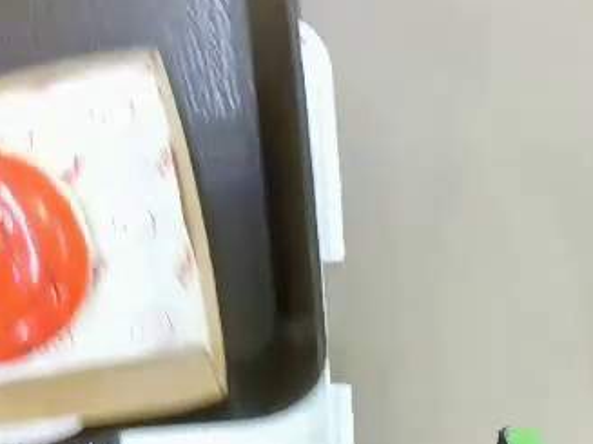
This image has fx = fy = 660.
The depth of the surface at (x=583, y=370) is 52 cm.
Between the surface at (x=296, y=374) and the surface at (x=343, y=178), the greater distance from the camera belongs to the surface at (x=343, y=178).
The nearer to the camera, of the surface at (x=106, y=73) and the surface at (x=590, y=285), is the surface at (x=106, y=73).
